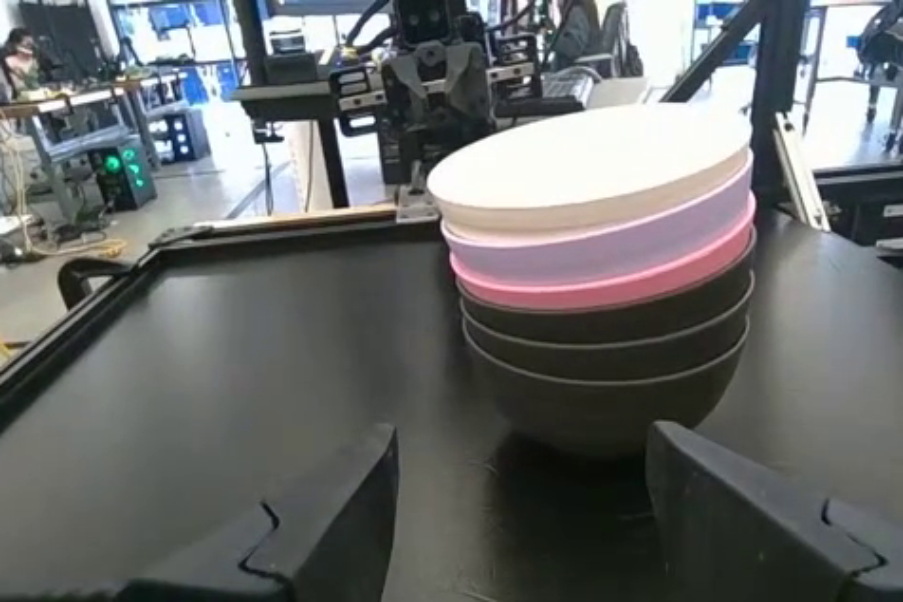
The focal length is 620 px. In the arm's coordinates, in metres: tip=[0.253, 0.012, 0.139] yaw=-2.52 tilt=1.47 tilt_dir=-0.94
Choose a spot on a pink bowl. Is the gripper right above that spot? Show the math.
Pink bowl: pixel (619, 285)
Going straight down, the gripper lands: below the image
Offset right in the image ≈ 0.048 m
Offset up in the image ≈ 0.145 m
Image right, in the arm's axes = (cos(yaw), sin(yaw)) = (cos(-2.52), sin(-2.52)) = (-0.813, -0.582)
Image up, in the arm's axes = (-sin(yaw), cos(yaw)) = (0.582, -0.813)
Move = offset right * image right + offset up * image up = 0.048 * (-0.813, -0.582) + 0.145 * (0.582, -0.813) = (0.045, -0.146) m
Target = tip + move = (0.253, 0.012) + (0.045, -0.146) = (0.298, -0.134) m
Distance to move = sqrt(0.045^2 + (-0.146)^2) = 0.153 m
Lined up (within 0.02 m)? 0.153 >= 0.02, so no
